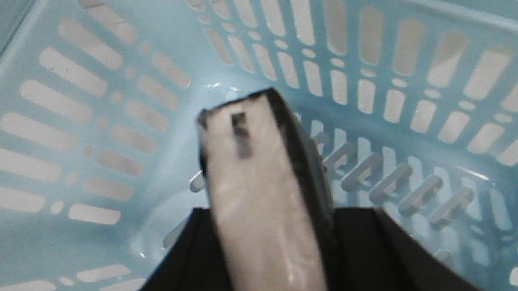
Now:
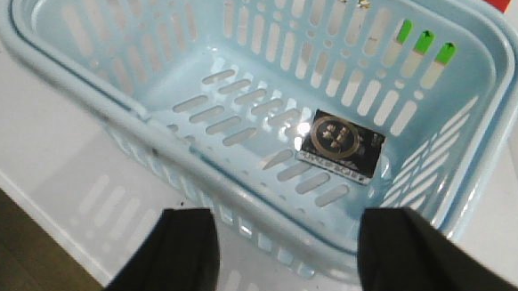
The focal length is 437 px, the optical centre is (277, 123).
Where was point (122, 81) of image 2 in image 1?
[108, 192]
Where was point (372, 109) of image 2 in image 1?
[462, 139]
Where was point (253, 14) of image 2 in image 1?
[248, 43]
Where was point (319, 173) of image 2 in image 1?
hidden
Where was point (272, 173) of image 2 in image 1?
hidden
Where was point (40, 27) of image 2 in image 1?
out of view
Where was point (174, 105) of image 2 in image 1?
[190, 182]
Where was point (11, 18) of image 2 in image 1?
out of view
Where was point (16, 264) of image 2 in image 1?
hidden
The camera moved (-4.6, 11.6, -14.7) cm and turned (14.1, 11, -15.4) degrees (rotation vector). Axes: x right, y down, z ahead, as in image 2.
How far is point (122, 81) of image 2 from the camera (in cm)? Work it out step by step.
In image 1: (108, 192)
Lens distortion: small
Corrected for the turn = (108, 192) rotated by (-14.1, -11, 15.4) degrees = (-43, 252)
Parallax in y = 252 - 81 = 171 px
Pixels from centre = 252 - 123 = 129 px
Depth = (focal length * move down - pixels from centre * move ahead) / parallax = (437 * 11.6 - 129 * (-14.7)) / 171 = (5069.2 - (-1896.3)) / 171 = 6965.5 / 171 = 40.7 cm
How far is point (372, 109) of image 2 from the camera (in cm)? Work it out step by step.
In image 1: (462, 139)
Lens distortion: small
Corrected for the turn = (462, 139) rotated by (-14.1, -11, 15.4) degrees = (352, 283)
Parallax in y = 283 - 109 = 174 px
Pixels from centre = 283 - 123 = 160 px
Depth = (focal length * move down - pixels from centre * move ahead) / parallax = (437 * 11.6 - 160 * (-14.7)) / 174 = (5069.2 - (-2352)) / 174 = 7421.2 / 174 = 42.7 cm
